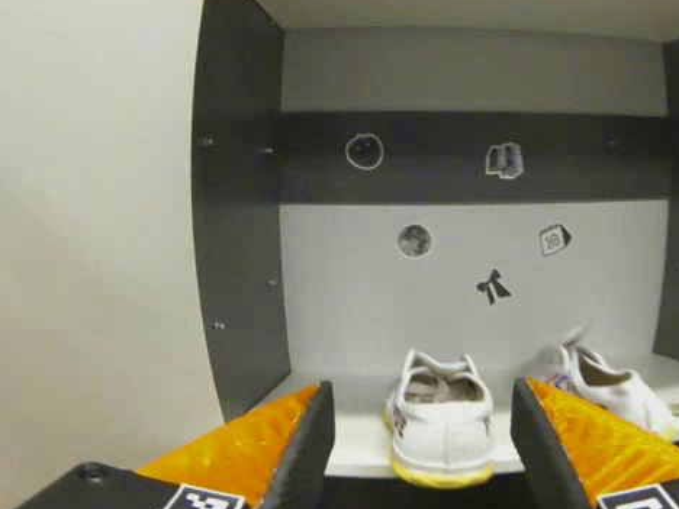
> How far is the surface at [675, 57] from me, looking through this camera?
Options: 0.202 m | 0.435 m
0.435 m
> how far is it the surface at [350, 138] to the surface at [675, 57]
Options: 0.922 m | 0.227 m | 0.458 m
0.458 m
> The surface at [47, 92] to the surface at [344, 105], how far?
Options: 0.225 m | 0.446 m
0.446 m
